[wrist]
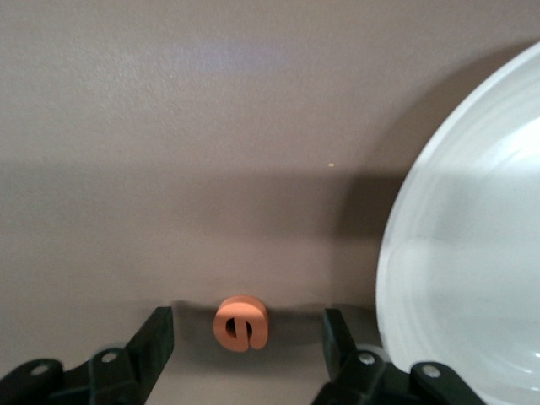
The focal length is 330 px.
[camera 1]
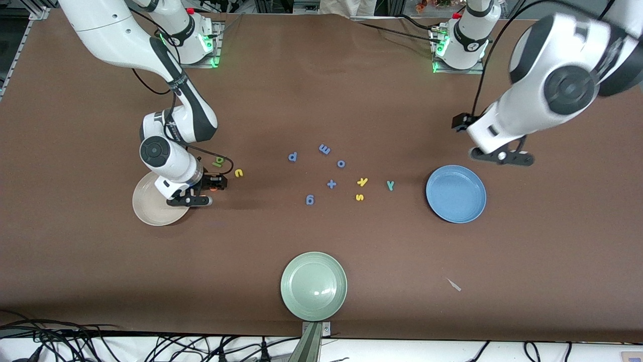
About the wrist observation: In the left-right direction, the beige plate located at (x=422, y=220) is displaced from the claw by 7.5 cm right.
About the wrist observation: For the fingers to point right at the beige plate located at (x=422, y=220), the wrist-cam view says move up.
